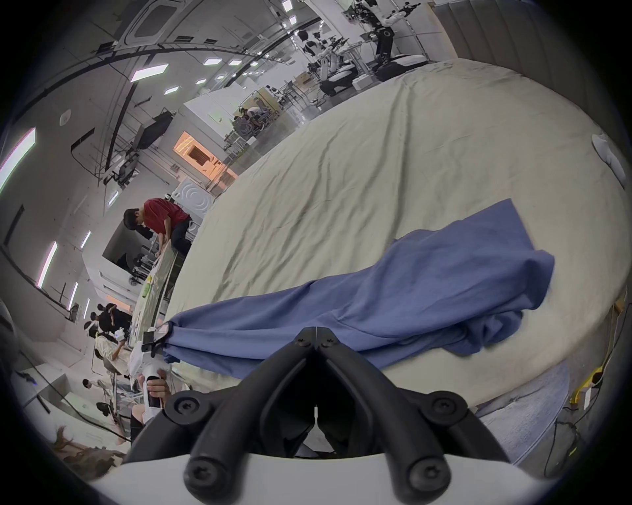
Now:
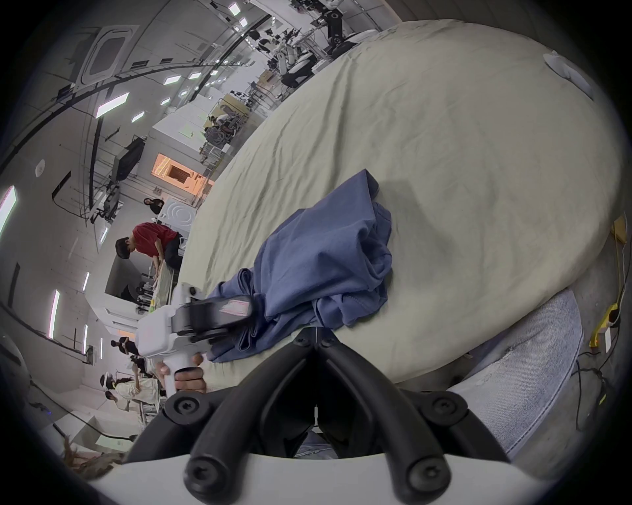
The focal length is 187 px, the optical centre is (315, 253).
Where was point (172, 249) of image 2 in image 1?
[180, 231]
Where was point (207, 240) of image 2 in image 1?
[227, 237]
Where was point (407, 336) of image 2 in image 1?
[448, 386]
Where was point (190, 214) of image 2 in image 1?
[204, 199]
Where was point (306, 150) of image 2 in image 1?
[362, 177]
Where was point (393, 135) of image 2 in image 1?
[458, 193]
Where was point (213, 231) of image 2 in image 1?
[236, 229]
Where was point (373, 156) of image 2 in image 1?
[438, 211]
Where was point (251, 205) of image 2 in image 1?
[290, 218]
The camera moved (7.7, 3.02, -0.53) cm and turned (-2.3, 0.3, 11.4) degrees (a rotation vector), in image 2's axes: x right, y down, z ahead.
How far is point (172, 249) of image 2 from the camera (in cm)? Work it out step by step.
Same point in image 1: (180, 231)
Lens distortion: too large to triangulate
Depth by eye ≈ 169.0 cm
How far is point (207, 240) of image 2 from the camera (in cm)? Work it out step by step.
Same point in image 1: (227, 237)
Lens distortion: too large to triangulate
Depth by eye ≈ 63.3 cm
